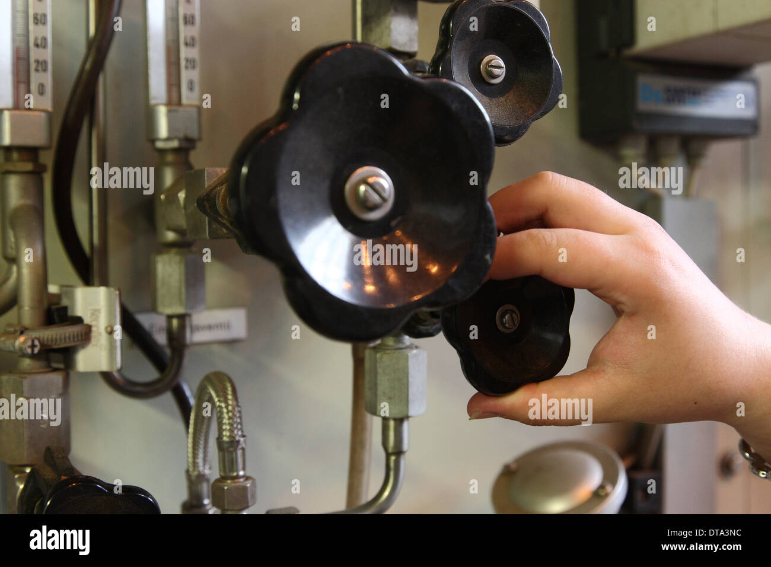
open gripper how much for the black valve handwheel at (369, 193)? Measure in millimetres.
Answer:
80
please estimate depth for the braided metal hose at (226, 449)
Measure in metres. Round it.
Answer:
0.35
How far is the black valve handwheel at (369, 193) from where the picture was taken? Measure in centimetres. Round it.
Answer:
27
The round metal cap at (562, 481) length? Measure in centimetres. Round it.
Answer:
6
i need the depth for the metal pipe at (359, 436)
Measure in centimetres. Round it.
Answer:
42
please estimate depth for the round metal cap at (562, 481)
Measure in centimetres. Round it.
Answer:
46
